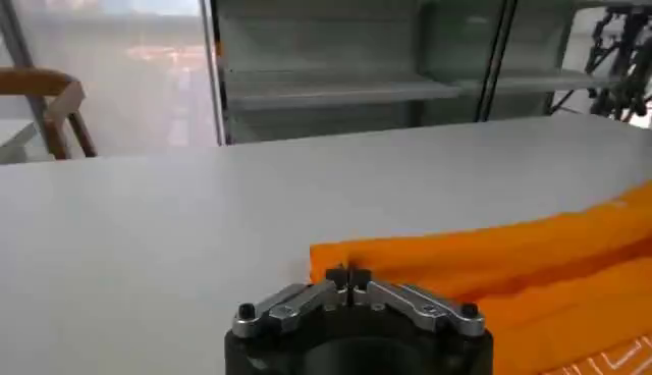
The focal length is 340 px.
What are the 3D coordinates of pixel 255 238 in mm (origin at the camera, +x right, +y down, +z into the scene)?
(-72, 47, 335)

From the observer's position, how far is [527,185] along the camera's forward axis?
0.455 m

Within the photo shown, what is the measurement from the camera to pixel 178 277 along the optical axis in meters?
0.285

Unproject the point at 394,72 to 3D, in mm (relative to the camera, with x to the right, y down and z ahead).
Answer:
(309, -542, 1531)

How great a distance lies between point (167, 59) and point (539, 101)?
1765mm

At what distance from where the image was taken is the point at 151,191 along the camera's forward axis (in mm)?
411

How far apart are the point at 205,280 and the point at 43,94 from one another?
1.401 meters

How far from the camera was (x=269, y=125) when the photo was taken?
146.9 centimetres

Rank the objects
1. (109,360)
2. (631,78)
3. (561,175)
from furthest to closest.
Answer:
(631,78), (561,175), (109,360)

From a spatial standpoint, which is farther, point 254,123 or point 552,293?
point 254,123

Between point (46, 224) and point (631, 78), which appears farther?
point (631, 78)

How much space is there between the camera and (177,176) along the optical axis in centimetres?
44.5

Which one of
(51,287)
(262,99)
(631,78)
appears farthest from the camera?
(631,78)

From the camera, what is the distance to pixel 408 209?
1.287 feet

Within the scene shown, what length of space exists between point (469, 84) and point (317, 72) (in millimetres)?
620

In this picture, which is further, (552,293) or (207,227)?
(207,227)

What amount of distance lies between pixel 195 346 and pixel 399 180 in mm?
321

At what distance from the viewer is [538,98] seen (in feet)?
5.391

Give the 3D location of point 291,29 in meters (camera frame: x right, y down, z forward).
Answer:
(-0.143, -0.658, 1.356)

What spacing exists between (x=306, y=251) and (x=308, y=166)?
19.0 centimetres

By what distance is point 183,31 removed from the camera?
1.421 metres

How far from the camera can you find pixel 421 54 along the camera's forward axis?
1553 millimetres

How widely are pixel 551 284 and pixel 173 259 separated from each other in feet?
1.075
